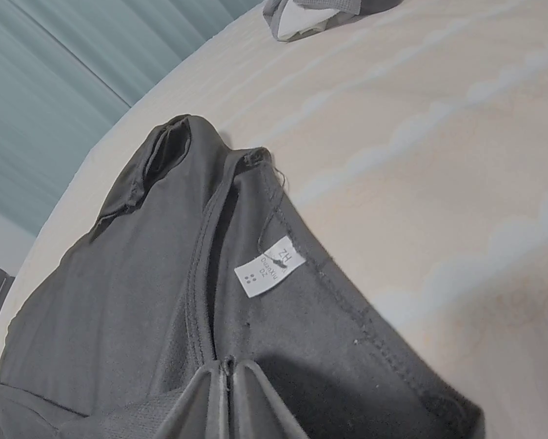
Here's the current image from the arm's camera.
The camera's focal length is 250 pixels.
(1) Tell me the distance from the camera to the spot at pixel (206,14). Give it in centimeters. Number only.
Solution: 108.1
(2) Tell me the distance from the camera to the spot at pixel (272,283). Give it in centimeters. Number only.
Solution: 11.7
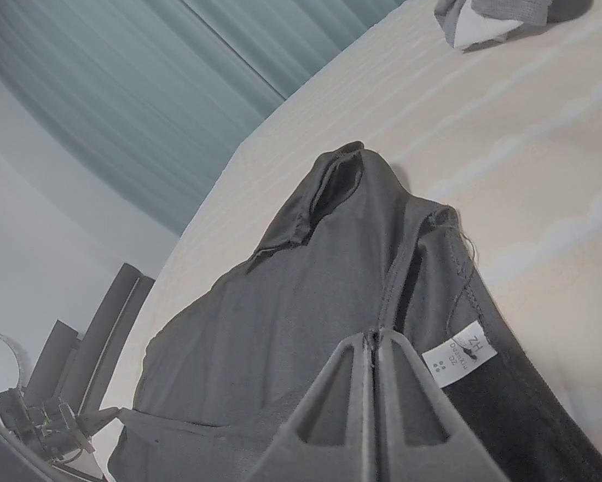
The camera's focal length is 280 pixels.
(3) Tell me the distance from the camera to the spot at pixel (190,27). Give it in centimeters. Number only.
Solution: 126.5
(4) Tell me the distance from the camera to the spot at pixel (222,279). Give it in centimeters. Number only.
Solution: 41.5
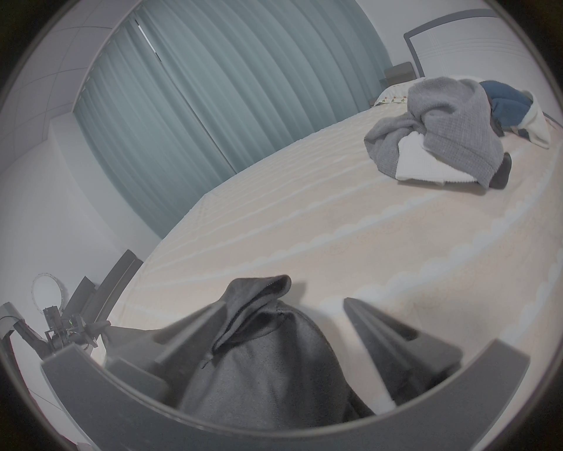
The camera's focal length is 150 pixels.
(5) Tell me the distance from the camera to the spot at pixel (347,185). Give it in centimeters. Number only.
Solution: 22.7
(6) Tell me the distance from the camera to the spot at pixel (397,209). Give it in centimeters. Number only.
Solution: 14.3
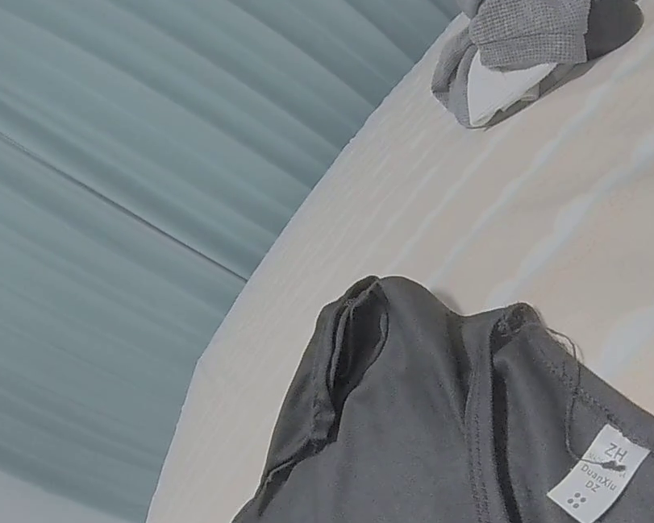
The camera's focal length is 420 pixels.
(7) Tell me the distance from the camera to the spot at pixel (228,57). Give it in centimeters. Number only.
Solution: 141.1
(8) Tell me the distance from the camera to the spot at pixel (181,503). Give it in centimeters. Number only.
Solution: 64.0
